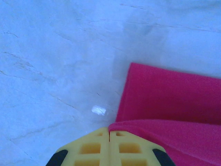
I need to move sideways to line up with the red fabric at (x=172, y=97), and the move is 6.8 centimeters to the right.
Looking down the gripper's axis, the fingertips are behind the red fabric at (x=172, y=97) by 5.4 centimeters.
